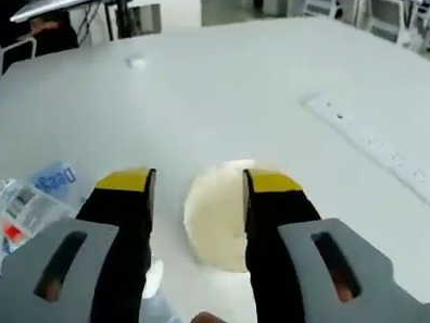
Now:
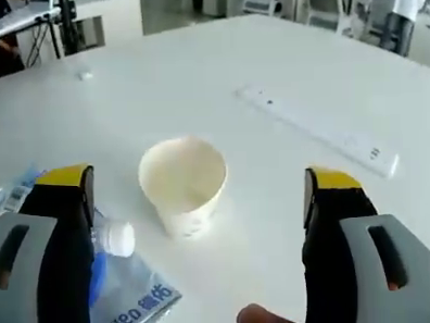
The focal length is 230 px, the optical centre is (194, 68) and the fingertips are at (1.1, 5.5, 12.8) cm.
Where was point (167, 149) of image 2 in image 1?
[225, 168]
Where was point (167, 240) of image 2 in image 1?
[196, 269]
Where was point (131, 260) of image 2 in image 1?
[153, 299]
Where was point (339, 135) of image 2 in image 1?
[408, 166]
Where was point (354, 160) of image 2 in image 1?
[420, 197]
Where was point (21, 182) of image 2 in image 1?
[38, 178]
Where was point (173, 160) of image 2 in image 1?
[230, 178]
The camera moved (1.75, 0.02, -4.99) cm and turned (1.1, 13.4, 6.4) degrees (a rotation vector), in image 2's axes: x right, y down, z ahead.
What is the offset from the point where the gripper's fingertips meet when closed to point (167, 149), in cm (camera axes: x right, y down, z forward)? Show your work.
Same point in image 1: (225, 168)
Lens distortion: too large to triangulate
Depth ≈ 18.4 cm
Right of the camera ≈ -2.3 cm
Down from the camera ≈ 6.8 cm
Offset = (right, down, depth) − fingertips = (-2.3, 6.8, 18.4) − (1.1, 5.5, 12.8) = (-3.4, 1.3, 5.6) cm
Would the fingertips close on that exact spot? no
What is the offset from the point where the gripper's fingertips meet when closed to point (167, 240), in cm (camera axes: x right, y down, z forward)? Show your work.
Same point in image 1: (196, 269)
Lens distortion: too large to triangulate
Depth ≈ 16.8 cm
Right of the camera ≈ -2.5 cm
Down from the camera ≈ 15.9 cm
Offset = (right, down, depth) − fingertips = (-2.5, 15.9, 16.8) − (1.1, 5.5, 12.8) = (-3.6, 10.4, 4.0) cm
Would the fingertips close on that exact spot? no
